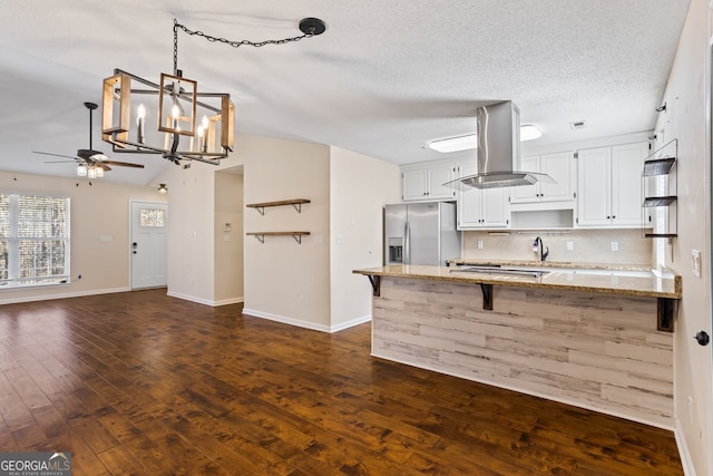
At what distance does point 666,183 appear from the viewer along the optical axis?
250 centimetres

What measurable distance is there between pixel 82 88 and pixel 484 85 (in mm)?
4089

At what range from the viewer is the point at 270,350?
3.89m

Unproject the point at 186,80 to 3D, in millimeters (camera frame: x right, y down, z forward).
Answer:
(-947, -876, 1988)

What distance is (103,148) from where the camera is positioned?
6172mm

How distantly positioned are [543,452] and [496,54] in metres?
2.47

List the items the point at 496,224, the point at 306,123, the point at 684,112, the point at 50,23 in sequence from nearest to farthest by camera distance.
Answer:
the point at 684,112, the point at 50,23, the point at 306,123, the point at 496,224

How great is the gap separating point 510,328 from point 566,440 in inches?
34.8

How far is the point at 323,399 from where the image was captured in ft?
8.85

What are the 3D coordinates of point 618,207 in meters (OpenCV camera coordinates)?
(2.97, -0.34, 4.04)

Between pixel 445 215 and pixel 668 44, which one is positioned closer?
pixel 668 44

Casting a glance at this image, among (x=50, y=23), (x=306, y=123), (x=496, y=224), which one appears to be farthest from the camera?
(x=496, y=224)

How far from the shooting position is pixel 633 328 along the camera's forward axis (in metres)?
2.36

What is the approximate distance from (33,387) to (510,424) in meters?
3.74

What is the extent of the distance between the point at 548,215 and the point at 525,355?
267cm

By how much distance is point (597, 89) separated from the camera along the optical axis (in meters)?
2.87

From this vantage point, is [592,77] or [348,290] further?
[348,290]

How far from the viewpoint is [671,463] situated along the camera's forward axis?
1906 millimetres

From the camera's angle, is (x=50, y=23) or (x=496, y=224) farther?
(x=496, y=224)

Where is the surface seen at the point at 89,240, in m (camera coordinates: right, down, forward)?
(-5.73, 0.05, 7.66)

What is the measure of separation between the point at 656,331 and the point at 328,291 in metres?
3.32

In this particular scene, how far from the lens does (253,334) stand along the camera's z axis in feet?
14.8

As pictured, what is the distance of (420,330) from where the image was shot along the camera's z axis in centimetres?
337
